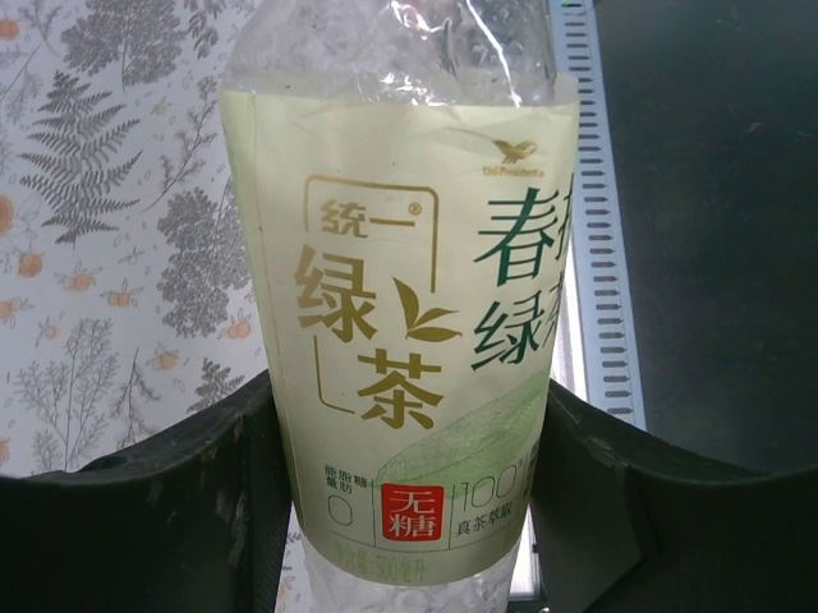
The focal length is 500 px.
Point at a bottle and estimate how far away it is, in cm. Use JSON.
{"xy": [401, 130], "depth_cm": 6.4}
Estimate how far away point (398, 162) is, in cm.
6.5
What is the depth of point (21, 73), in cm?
42.4
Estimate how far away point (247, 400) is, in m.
0.11
